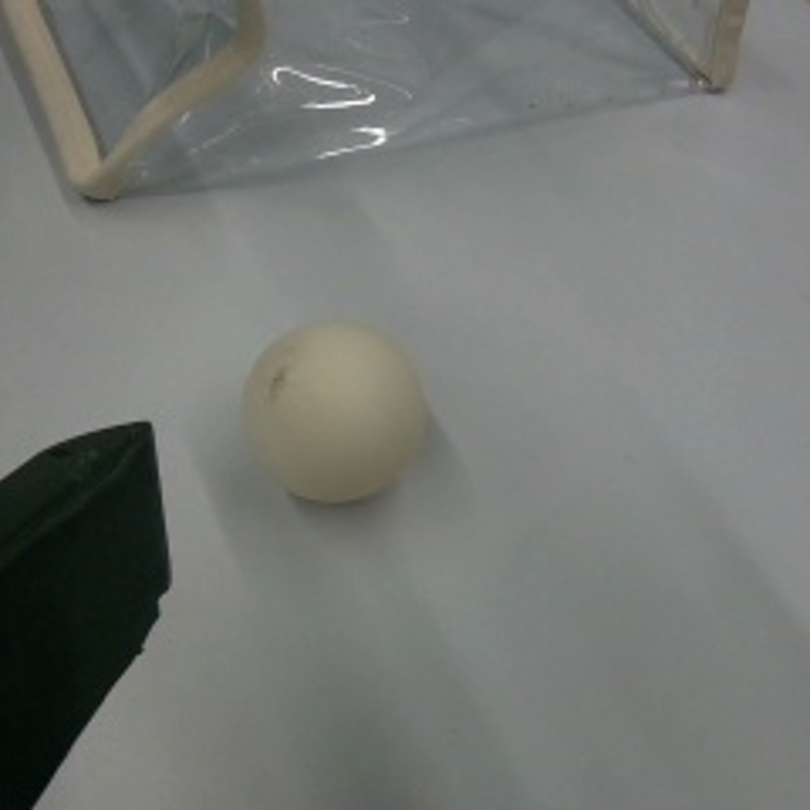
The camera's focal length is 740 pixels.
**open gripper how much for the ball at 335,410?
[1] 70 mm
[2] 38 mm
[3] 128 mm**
[2]

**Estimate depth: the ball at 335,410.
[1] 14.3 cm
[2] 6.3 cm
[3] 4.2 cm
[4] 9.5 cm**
[1]

